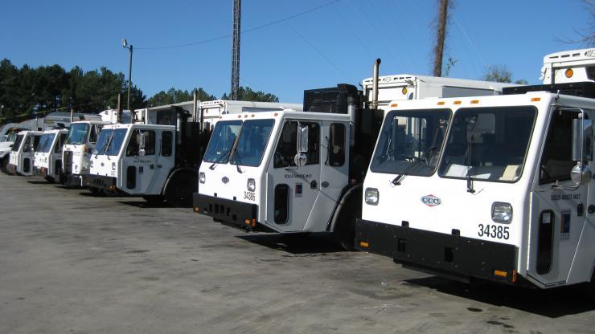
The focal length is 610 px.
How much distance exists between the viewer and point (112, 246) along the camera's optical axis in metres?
10.6

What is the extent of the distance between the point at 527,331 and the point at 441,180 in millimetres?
1869

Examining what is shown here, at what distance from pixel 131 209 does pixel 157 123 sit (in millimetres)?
3698

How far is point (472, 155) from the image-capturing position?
6.82m

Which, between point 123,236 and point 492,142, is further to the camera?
point 123,236

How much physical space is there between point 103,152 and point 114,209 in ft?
5.89

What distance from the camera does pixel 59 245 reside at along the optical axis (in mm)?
10594

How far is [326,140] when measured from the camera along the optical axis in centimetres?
1060

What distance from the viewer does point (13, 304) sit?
6734 millimetres

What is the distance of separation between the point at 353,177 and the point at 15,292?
5.86m

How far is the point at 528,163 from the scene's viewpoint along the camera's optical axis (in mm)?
6277

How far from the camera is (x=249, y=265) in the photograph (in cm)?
935

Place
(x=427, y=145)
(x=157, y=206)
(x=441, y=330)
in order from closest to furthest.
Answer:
1. (x=441, y=330)
2. (x=427, y=145)
3. (x=157, y=206)

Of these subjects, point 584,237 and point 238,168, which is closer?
point 584,237

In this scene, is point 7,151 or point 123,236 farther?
point 7,151

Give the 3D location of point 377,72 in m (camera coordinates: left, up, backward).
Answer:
(-1.35, 1.60, -10.23)

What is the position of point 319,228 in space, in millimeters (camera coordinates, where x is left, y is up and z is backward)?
(-386, -1073, -10562)

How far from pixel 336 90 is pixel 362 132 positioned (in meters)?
1.18

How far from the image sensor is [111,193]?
17.4 meters

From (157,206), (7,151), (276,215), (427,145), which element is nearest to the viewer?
(427,145)

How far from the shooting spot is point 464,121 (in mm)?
7055

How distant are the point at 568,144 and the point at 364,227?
8.62 feet

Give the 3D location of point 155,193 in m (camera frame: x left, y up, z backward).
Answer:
(3.96, -0.75, -16.92)
